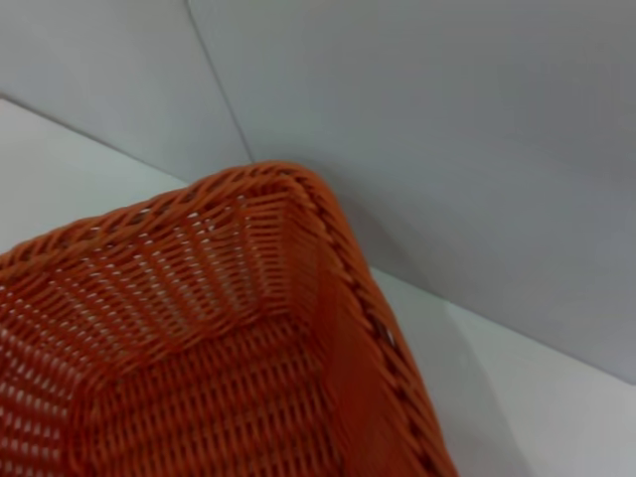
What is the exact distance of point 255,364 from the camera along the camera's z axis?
0.343 m

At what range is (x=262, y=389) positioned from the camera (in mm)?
333

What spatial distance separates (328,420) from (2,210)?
320 mm

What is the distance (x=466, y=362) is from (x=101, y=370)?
208 mm

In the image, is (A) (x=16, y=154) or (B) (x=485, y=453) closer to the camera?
(B) (x=485, y=453)

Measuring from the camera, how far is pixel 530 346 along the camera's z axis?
32.5 centimetres

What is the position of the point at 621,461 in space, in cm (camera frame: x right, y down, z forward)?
(13.8, 10.3, 28.2)

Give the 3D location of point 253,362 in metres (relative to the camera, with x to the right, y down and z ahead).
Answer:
(-0.040, 0.070, 0.344)

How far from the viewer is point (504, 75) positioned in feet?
0.602

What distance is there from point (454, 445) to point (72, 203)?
0.329 metres

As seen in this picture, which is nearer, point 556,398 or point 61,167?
point 556,398

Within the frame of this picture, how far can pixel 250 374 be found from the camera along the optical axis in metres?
0.340

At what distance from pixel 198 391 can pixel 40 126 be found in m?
0.310

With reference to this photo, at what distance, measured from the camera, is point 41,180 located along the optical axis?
482 mm

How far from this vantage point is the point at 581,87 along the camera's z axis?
0.171 m

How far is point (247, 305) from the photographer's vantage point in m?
0.354

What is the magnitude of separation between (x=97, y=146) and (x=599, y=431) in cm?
41.0

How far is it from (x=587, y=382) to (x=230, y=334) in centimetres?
19.7

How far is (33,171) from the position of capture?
0.491 m

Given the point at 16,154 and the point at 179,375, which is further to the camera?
the point at 16,154

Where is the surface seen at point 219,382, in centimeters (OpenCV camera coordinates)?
(-6.0, 8.0, 34.1)
